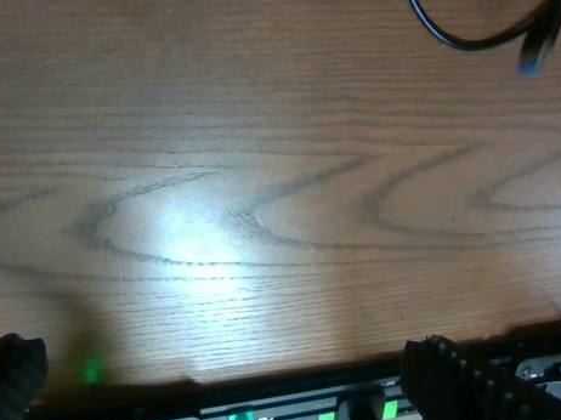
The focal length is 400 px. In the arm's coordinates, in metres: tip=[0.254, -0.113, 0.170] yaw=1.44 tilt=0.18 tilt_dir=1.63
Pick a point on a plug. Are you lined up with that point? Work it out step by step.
Plug: at (537, 49)
Going straight down, the gripper lands at: (175, 157)
Offset right in the picture ≈ 0.247 m
Offset up in the picture ≈ 0.070 m
Picture right, in the arm's axes = (cos(yaw), sin(yaw)) = (cos(1.44), sin(1.44)) = (0.130, 0.991)
Picture up, in the arm's axes = (-sin(yaw), cos(yaw)) = (-0.991, 0.130)
Move = offset right × picture right + offset up × picture up = 0.247 × (0.130, 0.991) + 0.070 × (-0.991, 0.130) = (-0.037, 0.254) m
New position = tip + move = (0.254, -0.113) + (-0.037, 0.254) = (0.217, 0.141) m
Length of the move = √((-0.037)² + 0.254²) = 0.257 m
Lined up (within 0.02 m)? 0.257 ≥ 0.02, so no
